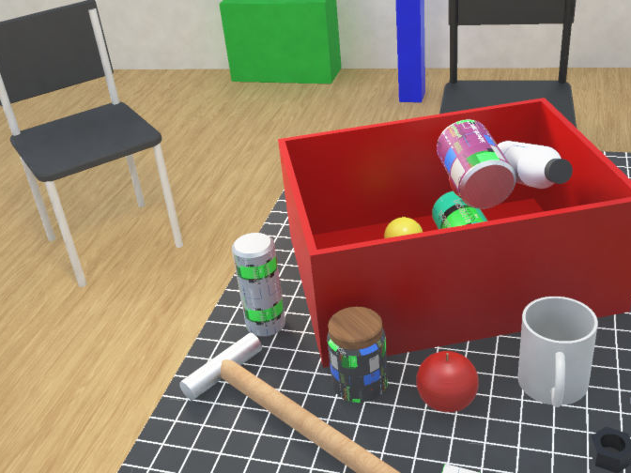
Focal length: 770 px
Operator: Report the depth value at the nut at (614, 442). Use cm.
Robot: 80.1 centimeters from the camera.
Operator: Measure how far the bottle at (536, 164) and the hammer at (279, 404) are from each other. Use cm.
Robot: About 42.5 centimeters apart.
Operator: Guess how far the bottle at (536, 164) is from the lens. Use cm.
Robot: Depth: 93.9 centimeters.
Operator: So how far is point (360, 362) from point (484, 379)? Use cm.
Robot: 16.3 centimeters or so.
Operator: Distance from point (562, 243) to the nut at (614, 442)? Use cm.
Robot: approx 23.1 centimeters
Operator: How far off is point (500, 302) from point (602, 314)? Use cm.
Robot: That's roughly 14.7 centimeters.
